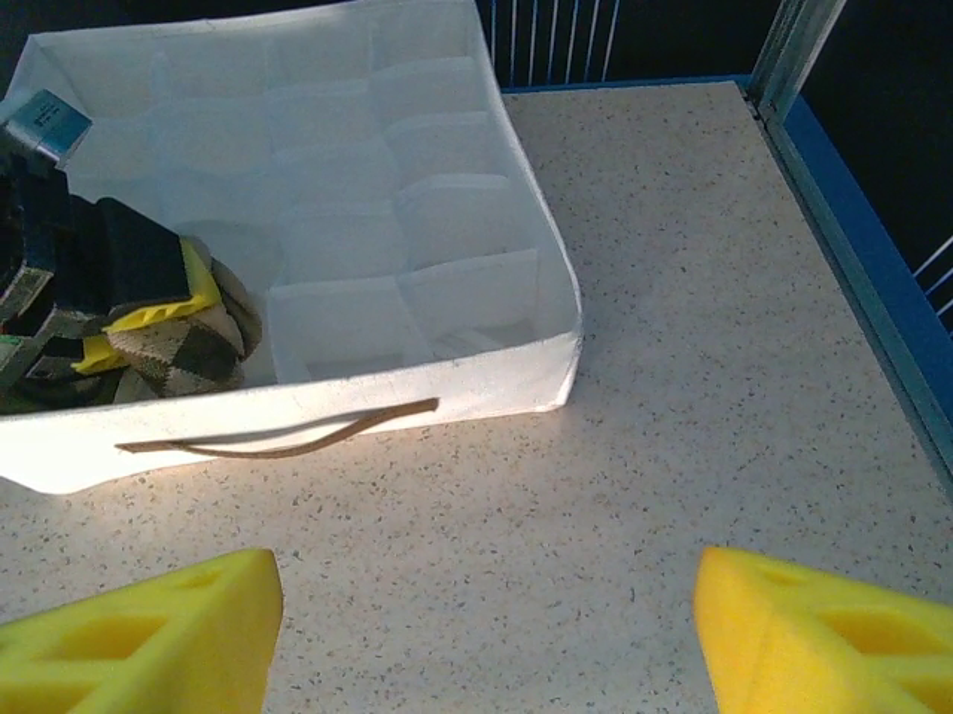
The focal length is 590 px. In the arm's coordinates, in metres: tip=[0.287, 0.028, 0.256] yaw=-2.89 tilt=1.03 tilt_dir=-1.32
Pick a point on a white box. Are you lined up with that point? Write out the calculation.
White box: pixel (447, 390)
Spot straight below the gripper: (485, 685)
Gap right in the picture ≈ -0.020 m
Gap up in the picture ≈ 0.131 m
Picture right, in the arm's axes = (cos(yaw), sin(yaw)) = (cos(-2.89), sin(-2.89)) = (-0.969, -0.249)
Picture up, in the arm's axes = (-sin(yaw), cos(yaw)) = (0.249, -0.969)
Move = gap right * picture right + gap up * picture up = -0.020 * (-0.969, -0.249) + 0.131 * (0.249, -0.969) = (0.052, -0.122) m
Goal = tip + move = (0.287, 0.028) + (0.052, -0.122) = (0.339, -0.094) m
Length of the move = sqrt(0.052^2 + (-0.122)^2) = 0.133 m
Lined up (within 0.02 m)? 0.133 >= 0.02, so no
